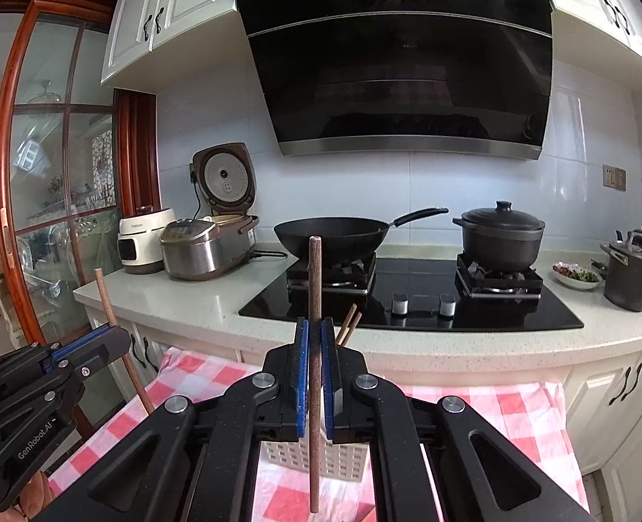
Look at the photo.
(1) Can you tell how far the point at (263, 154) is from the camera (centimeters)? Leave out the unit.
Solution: 101.6
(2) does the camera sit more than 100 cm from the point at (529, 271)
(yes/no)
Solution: no
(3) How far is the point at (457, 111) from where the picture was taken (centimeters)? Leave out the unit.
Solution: 66.0
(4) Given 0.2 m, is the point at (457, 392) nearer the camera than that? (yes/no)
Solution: no
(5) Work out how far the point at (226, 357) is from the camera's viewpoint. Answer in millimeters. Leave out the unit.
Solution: 582
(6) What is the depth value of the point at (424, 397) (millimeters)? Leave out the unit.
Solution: 438
